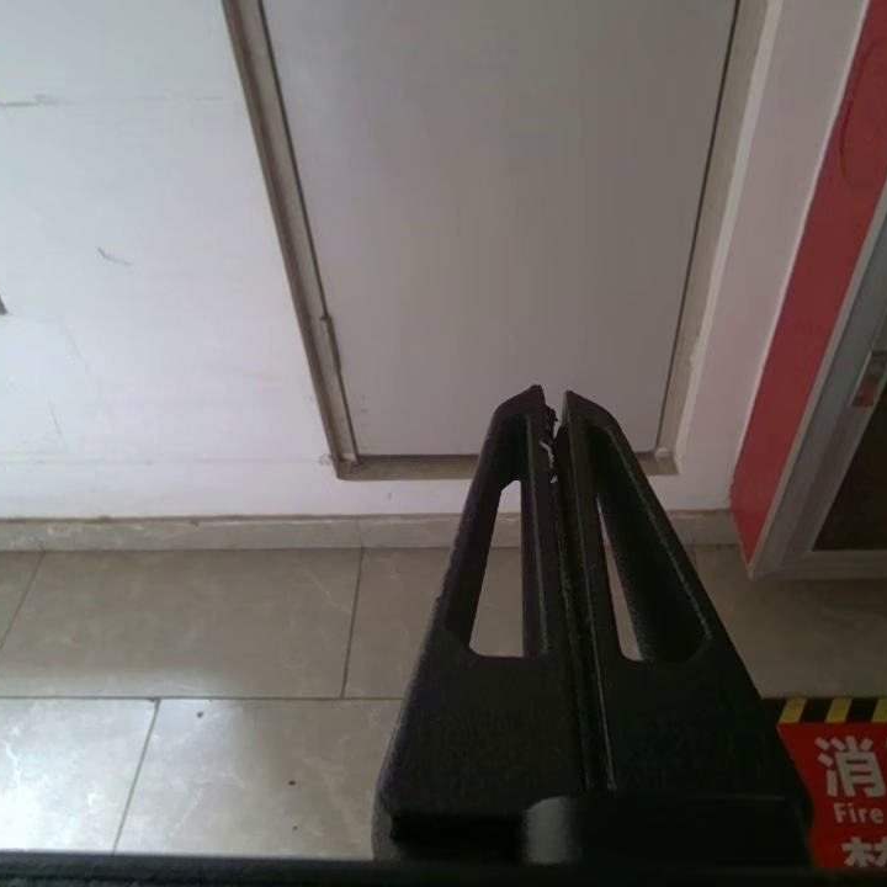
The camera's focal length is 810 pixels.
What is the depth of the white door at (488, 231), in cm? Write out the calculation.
Real size ≈ 48.8 cm
Edges: (311, 231), (694, 231)
Size in the image = 694 − 311 = 383 px
Depth = focal length × real size ÷ size in the image = 810 × 48.8 ÷ 383 = 103.2 cm
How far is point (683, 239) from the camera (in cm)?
104.1
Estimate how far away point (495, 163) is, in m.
0.967
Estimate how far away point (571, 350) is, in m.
1.177
